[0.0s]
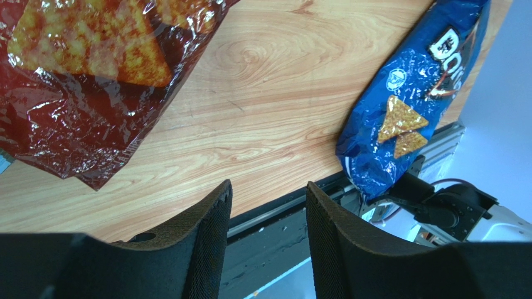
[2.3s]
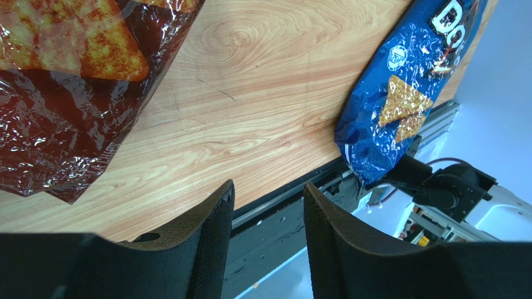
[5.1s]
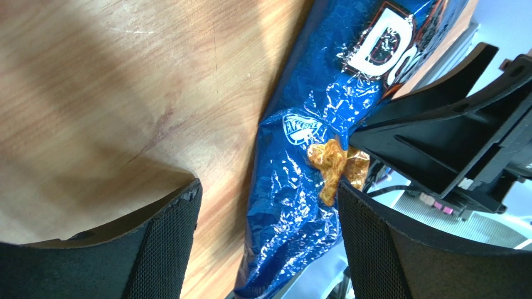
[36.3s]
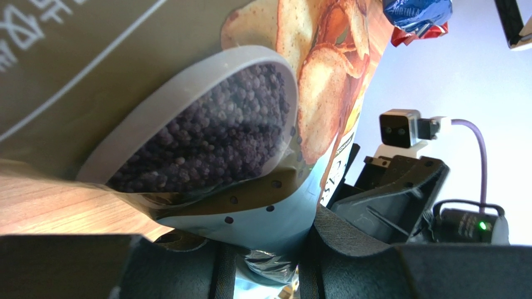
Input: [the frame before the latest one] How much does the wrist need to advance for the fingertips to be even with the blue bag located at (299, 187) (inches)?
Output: 0.7 inches
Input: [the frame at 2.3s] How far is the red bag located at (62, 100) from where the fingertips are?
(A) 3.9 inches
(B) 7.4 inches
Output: (A) 3.9 inches
